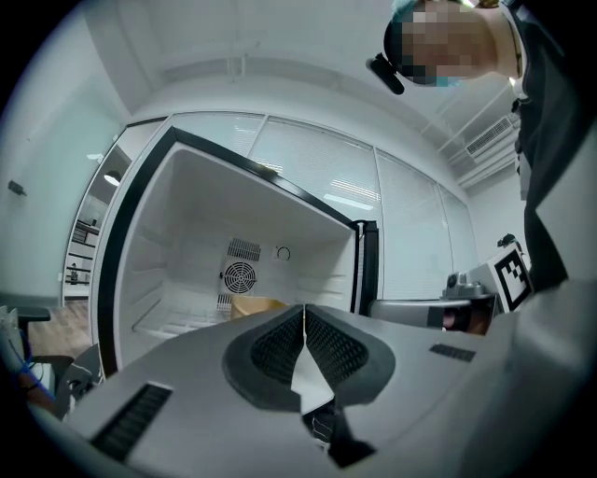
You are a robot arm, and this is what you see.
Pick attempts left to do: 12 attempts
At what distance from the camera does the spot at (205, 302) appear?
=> Close to 28.5 centimetres.
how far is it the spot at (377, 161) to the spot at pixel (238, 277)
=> Around 148.5 centimetres, point to point.
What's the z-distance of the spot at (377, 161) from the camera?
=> Depth: 116.6 centimetres.
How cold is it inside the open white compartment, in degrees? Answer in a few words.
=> Can't tell from the photo.
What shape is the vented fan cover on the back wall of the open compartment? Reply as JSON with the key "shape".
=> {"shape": "round"}
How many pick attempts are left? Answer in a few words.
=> 12 attempts
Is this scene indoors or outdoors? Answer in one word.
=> Indoors
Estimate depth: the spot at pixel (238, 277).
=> It's about 33.5 centimetres away.
